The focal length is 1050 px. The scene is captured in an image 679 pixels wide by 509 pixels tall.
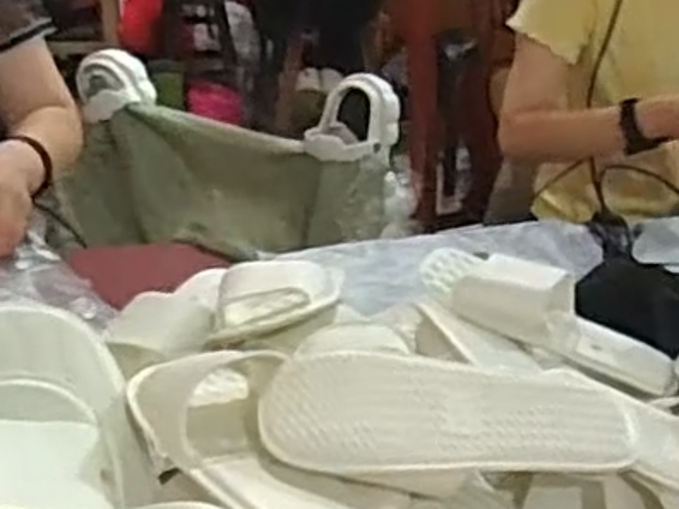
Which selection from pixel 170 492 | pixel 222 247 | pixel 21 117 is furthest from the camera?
pixel 21 117

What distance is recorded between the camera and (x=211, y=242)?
3.604ft

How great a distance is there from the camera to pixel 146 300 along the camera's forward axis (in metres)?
0.922

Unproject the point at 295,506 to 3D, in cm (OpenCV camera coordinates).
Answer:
(-2.6, 15.4, 65.3)

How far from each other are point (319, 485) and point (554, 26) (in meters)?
0.803

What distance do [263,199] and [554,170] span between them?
1.304 ft

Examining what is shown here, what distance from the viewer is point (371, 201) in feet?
4.305

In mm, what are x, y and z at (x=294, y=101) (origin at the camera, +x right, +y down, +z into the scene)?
(-112, -381, 2615)

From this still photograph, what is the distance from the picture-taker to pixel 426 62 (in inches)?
60.92

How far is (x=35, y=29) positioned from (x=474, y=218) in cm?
68.5

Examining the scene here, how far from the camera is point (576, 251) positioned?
1118mm

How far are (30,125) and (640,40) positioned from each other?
2.390 ft

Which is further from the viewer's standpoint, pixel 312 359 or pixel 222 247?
pixel 222 247

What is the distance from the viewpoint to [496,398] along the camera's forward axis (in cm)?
71.2

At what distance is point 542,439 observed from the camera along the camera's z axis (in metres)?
0.687

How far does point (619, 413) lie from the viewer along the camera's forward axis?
71.1 cm

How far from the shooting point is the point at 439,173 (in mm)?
1568

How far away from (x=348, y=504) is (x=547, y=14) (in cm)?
81.2

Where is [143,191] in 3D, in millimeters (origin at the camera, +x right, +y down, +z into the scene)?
(-267, -88, 1461)

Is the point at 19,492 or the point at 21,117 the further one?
the point at 21,117

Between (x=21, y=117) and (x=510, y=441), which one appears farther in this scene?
(x=21, y=117)

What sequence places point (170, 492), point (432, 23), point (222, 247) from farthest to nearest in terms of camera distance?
1. point (432, 23)
2. point (222, 247)
3. point (170, 492)

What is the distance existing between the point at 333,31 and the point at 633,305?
1629mm
